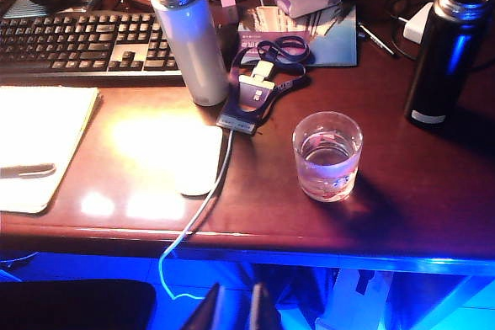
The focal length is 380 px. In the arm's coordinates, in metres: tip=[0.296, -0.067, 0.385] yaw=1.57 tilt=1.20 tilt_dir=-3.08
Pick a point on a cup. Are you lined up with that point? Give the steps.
Cup: pixel (327, 154)
Spot straight below the gripper: below the image
Gap right in the image: about 0.029 m
Gap up in the image: about 0.251 m
Image right, in the arm's axes = (cos(yaw), sin(yaw)) = (cos(1.57), sin(1.57)) = (0.001, 1.000)
Image up, in the arm's axes = (-sin(yaw), cos(yaw)) = (-1.000, 0.001)
Move = gap right * image right + gap up * image up = 0.029 * (0.001, 1.000) + 0.251 * (-1.000, 0.001) = (-0.251, 0.029) m
Target = tip + move = (0.296, -0.067) + (-0.251, 0.029) = (0.045, -0.038) m
Length of the move = sqrt((-0.251)^2 + 0.029^2) = 0.253 m
Lined up (within 0.02 m)? 0.253 >= 0.02, so no
